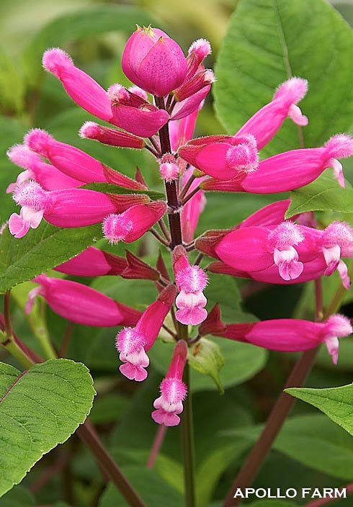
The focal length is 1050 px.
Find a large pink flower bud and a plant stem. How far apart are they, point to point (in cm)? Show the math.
Large pink flower bud: at (154, 61), depth ≈ 23.1 cm
Plant stem: at (181, 327), depth ≈ 26.8 cm
Gap in the image plane ≈ 6.1 cm
Depth gap = 26.8 - 23.1 = 3.7 cm
Total distance = sqrt(gap in the image plane^2 + depth gap^2) = sqrt(6.1^2 + 3.7^2) = 7.1 cm
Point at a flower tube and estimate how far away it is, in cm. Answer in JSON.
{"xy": [65, 207], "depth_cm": 24.5}
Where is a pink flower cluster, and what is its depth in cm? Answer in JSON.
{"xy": [189, 181], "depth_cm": 26.7}
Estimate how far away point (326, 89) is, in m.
0.292
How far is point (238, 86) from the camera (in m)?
0.296
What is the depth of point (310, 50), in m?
0.293
